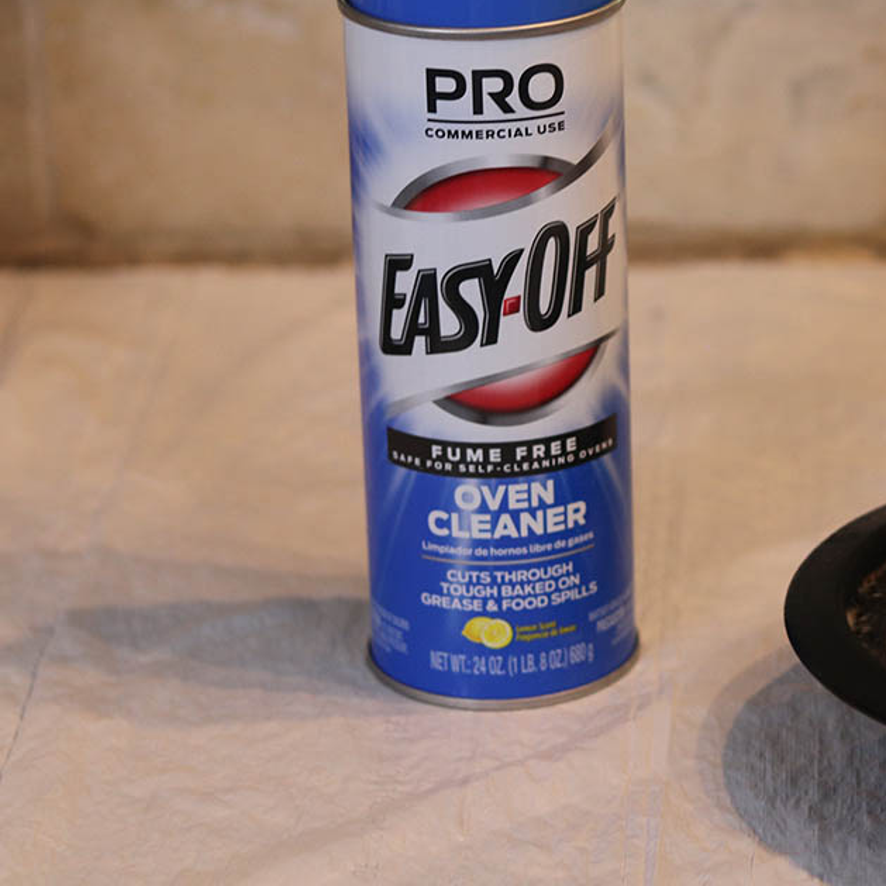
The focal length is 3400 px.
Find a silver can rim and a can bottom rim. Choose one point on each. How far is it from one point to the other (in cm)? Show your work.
Silver can rim: at (481, 35), depth ≈ 83.5 cm
Can bottom rim: at (502, 700), depth ≈ 90.1 cm
Difference across the image ≈ 17.1 cm
Depth difference = 90.1 - 83.5 = 6.6 cm
Total distance = sqrt(difference across the image^2 + depth difference^2) = sqrt(17.1^2 + 6.6^2) = 18.3 cm
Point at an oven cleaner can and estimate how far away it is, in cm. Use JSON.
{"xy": [489, 258], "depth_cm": 85.5}
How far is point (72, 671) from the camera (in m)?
0.927
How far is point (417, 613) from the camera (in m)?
0.892
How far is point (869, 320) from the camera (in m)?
1.163
